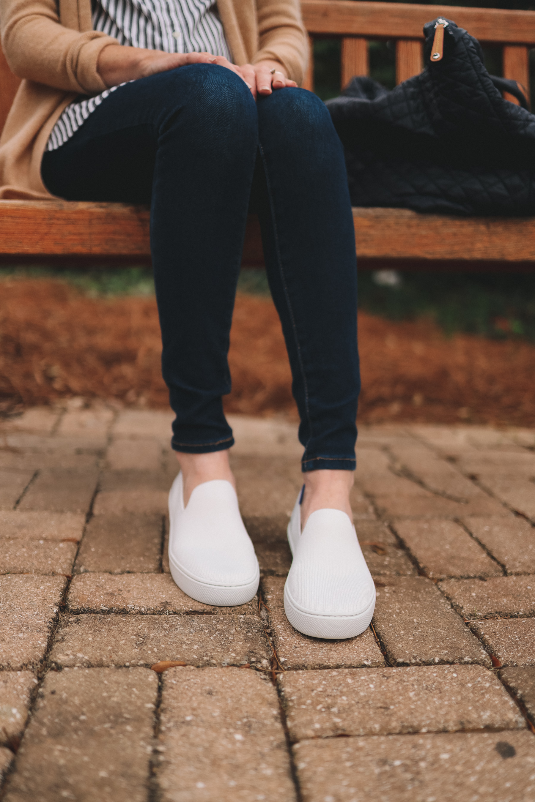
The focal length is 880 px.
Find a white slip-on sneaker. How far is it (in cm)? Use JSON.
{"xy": [327, 577], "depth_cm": 96.1}
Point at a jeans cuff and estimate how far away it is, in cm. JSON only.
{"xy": [202, 446], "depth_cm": 107.8}
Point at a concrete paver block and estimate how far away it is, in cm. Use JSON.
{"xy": [396, 702], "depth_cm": 85.1}
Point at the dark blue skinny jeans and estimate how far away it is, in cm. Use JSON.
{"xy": [205, 231], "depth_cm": 102.2}
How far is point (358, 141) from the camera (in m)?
1.255
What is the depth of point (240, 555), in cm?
100.8
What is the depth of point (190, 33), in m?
1.244
